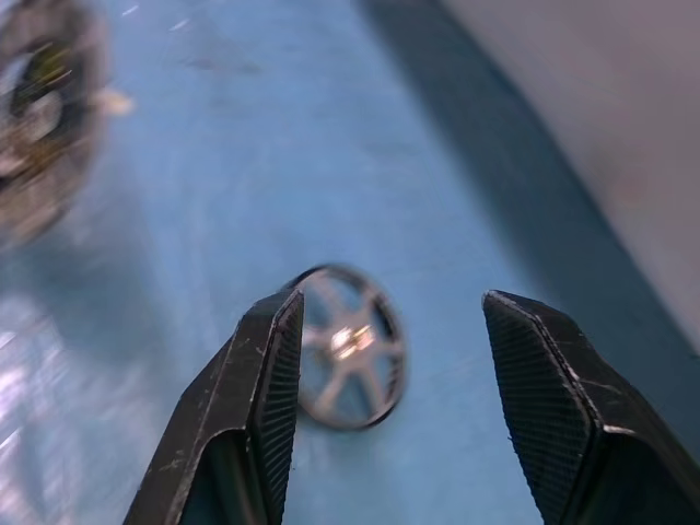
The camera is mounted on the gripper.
dist the surface at x=231, y=403 to the surface at x=196, y=415 in centimetres? 0.5 centimeters.
dist the surface at x=547, y=338 to the surface at x=569, y=381 in centimetres? 0.9 centimeters.
dist the surface at x=54, y=388 to the surface at x=581, y=509 in centimetres? 19.5 centimeters.
The surface at x=196, y=415: more than 12 centimeters from the lens or not? Return a boolean. False
What's the camera's distance to the surface at x=231, y=403 in centimetres? 6.4 centimeters.
